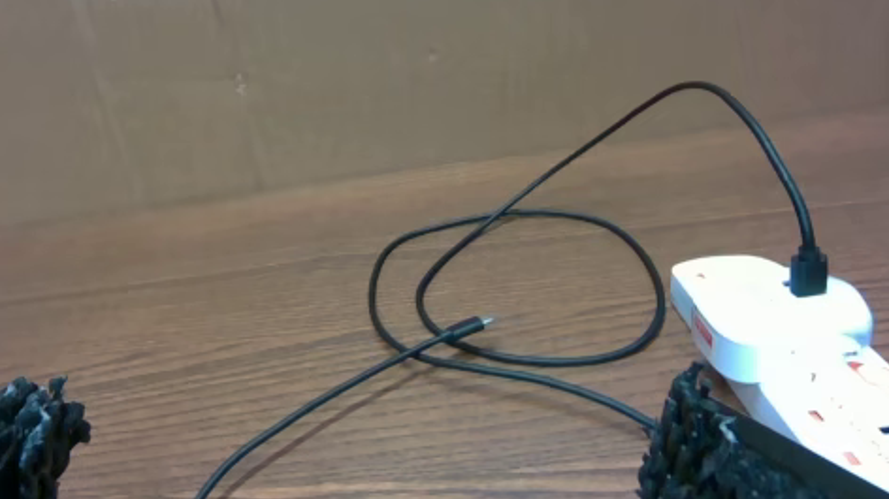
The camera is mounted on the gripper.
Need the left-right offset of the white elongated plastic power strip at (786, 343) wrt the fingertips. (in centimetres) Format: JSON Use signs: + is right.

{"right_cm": 18.4}

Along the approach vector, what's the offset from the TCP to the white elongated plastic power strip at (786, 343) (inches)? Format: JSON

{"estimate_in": 5.6}

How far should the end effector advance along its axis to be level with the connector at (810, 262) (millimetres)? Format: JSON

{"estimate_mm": 162}

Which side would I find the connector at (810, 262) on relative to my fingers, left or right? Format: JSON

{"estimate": "right"}

